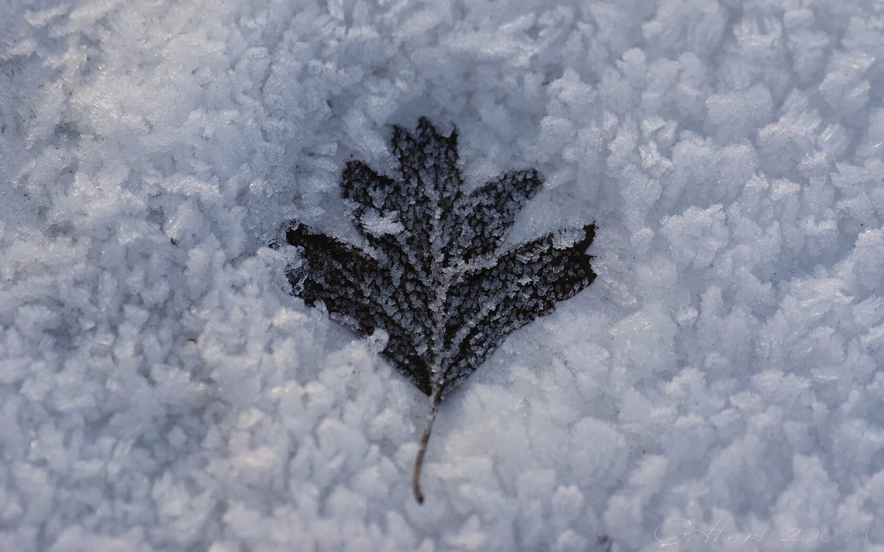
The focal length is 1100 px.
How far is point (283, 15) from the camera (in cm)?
14.5
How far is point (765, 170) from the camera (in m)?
0.15
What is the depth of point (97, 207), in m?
0.14
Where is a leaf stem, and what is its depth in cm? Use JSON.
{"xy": [424, 441], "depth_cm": 13.5}
